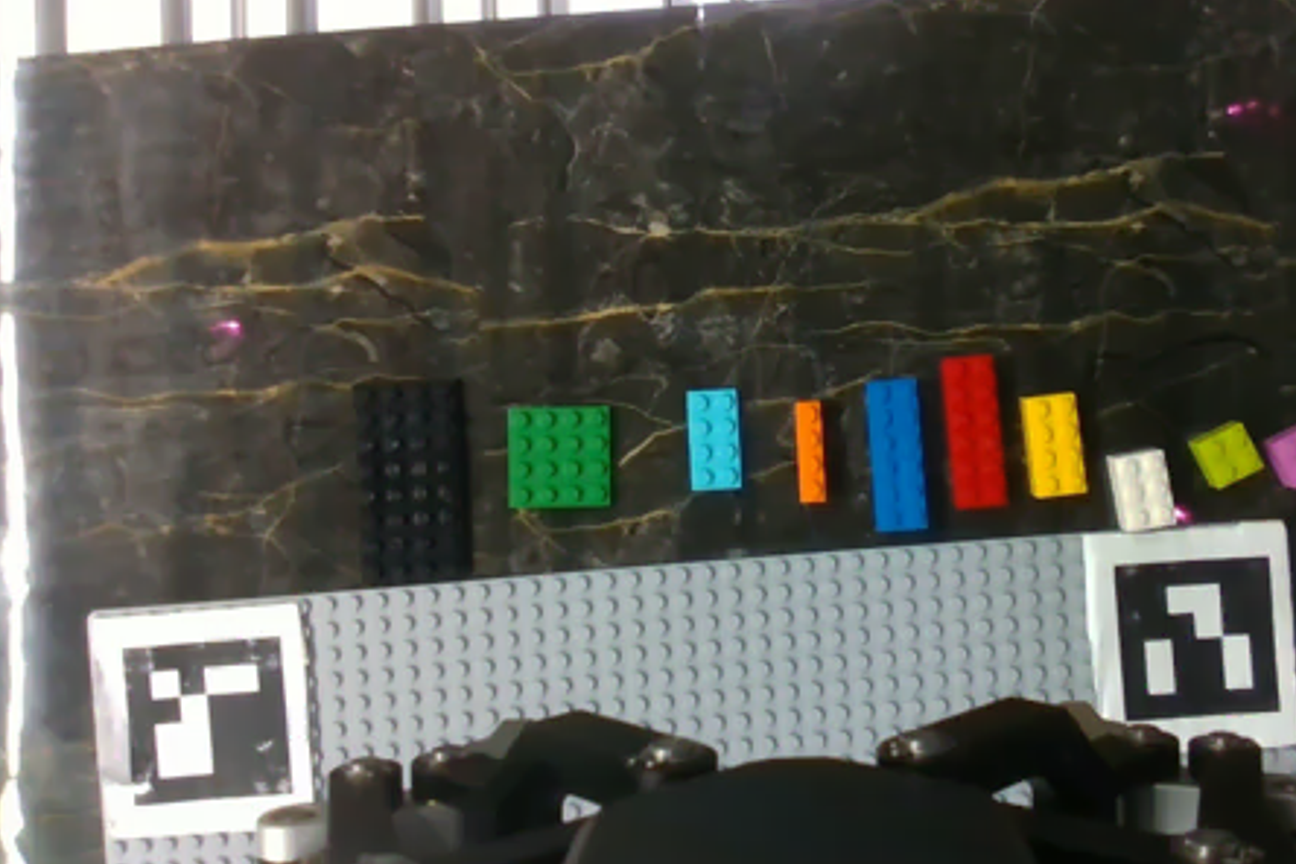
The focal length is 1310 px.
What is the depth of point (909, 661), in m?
0.422
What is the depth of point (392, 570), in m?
0.420
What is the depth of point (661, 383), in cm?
42.3
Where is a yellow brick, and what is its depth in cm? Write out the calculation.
Pixel: (1049, 410)
Edges: (1046, 395), (1059, 493)
Size in the image = sqrt((1059 - 1046)^2 + (493 - 395)^2) = 99 px
Physical size ≈ 3.1 cm
Distance = focal length * physical size / size in the image = 1310 * 3.1 / 99 = 41.0 cm
